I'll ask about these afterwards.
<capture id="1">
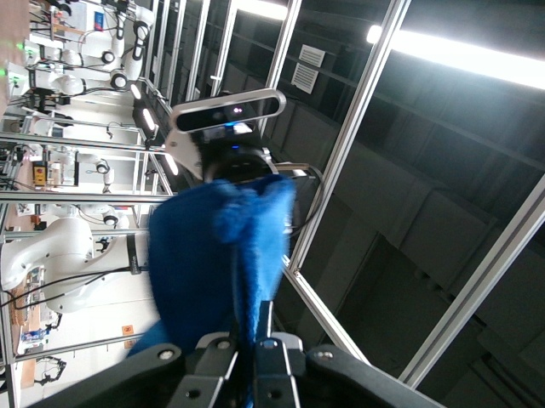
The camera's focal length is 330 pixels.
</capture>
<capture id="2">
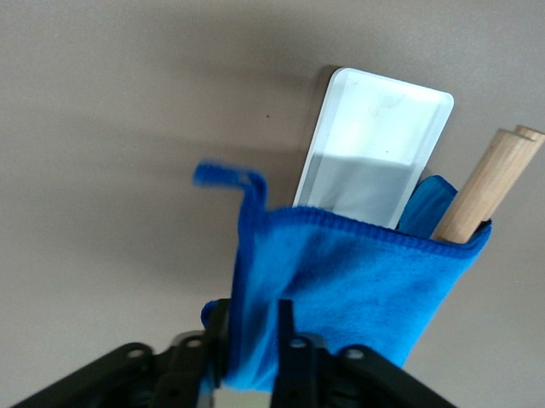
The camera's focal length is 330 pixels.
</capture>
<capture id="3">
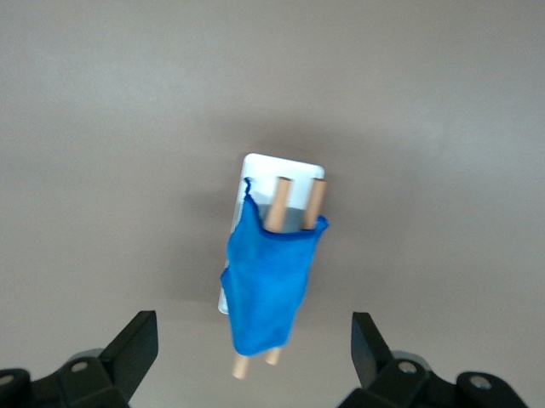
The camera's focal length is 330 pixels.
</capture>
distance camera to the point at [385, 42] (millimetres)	419
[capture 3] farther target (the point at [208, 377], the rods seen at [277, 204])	point at [208, 377]
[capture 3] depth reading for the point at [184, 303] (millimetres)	488
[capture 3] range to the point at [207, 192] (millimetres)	447
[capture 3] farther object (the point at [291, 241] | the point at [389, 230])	point at [389, 230]
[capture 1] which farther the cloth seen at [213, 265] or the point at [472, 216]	point at [472, 216]
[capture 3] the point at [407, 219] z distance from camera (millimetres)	490
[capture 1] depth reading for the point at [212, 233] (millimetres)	161
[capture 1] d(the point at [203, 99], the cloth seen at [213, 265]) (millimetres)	225
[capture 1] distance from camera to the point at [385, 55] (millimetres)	976
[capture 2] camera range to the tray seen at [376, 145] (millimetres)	277
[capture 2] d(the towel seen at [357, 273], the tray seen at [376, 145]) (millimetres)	153
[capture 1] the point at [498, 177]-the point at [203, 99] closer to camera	point at [203, 99]
